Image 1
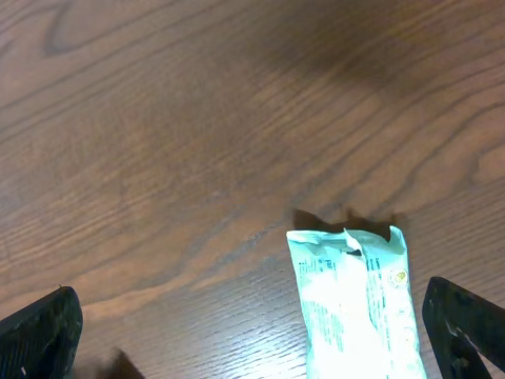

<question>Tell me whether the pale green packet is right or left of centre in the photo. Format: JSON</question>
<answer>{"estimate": "right"}</answer>
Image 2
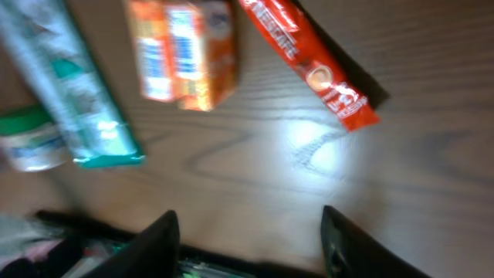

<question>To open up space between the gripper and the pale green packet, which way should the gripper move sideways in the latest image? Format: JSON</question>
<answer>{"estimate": "right"}</answer>
